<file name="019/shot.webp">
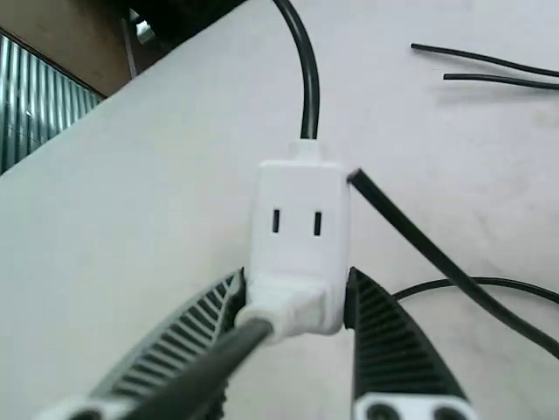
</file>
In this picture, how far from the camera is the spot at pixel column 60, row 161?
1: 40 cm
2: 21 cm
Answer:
1
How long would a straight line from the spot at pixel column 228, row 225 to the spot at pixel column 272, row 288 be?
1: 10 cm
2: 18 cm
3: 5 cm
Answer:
2
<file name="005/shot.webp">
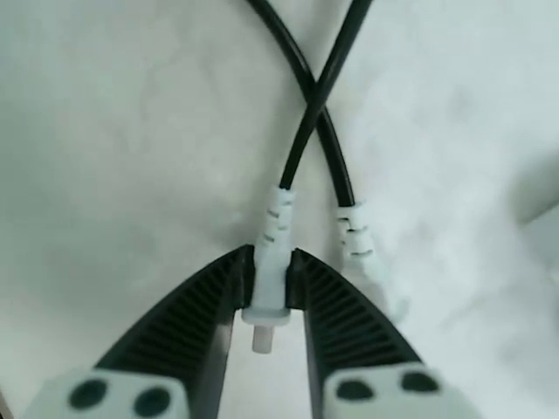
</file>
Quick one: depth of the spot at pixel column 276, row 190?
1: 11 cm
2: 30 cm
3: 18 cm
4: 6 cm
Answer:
1
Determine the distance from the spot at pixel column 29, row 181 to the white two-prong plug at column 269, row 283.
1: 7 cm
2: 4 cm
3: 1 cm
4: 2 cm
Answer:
1
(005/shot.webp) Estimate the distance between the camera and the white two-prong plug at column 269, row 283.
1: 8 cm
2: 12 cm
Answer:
2
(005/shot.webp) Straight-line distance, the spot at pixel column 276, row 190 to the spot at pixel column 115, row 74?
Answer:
5 cm
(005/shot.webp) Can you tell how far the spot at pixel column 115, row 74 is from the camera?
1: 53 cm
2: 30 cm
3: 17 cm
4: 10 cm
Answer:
4
